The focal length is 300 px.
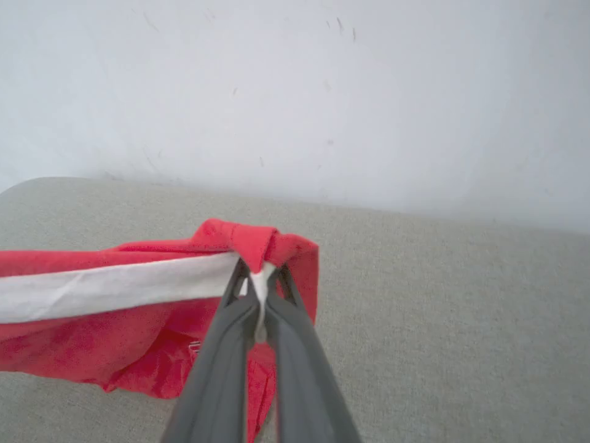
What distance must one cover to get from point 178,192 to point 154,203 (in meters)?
0.041

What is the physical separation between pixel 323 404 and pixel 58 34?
0.683 m

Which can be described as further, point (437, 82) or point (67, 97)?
point (67, 97)

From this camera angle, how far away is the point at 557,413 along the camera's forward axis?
0.239 metres

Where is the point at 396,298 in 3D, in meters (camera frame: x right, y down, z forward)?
(0.099, 0.077, 0.314)

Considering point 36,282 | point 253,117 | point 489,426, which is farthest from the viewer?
point 253,117

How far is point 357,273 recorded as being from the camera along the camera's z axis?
13.37 inches

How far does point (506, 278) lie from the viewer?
0.336 metres

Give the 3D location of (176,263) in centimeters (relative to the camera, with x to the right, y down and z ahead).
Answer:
(-4.1, 1.4, 10.1)

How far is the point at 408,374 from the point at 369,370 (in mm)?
31

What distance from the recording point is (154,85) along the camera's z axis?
0.495 m

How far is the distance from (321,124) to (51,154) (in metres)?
0.714

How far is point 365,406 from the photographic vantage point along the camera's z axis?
9.49 inches

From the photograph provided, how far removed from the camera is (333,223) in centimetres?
40.4

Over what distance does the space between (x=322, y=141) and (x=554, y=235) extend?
0.317m

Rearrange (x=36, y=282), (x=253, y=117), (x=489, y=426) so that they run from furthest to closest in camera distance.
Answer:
(x=253, y=117), (x=489, y=426), (x=36, y=282)

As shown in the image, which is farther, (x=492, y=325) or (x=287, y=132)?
(x=287, y=132)

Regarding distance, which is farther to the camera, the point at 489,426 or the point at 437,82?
the point at 437,82

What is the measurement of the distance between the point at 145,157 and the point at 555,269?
69.8cm

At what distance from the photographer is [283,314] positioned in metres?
0.075

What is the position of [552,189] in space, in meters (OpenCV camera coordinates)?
(0.360, -0.046, 0.455)

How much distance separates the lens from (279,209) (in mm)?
430

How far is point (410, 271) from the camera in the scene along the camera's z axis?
0.341 metres
